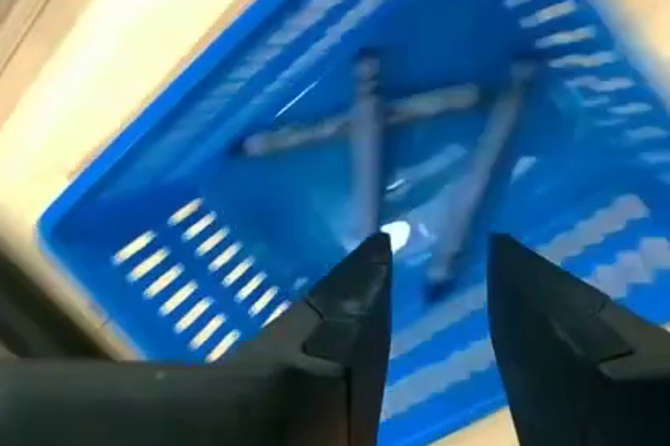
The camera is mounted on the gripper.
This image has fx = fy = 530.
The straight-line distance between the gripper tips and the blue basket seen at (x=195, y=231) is 4 inches.
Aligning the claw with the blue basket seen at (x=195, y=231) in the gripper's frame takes 3 inches to the left and 1 inch down.
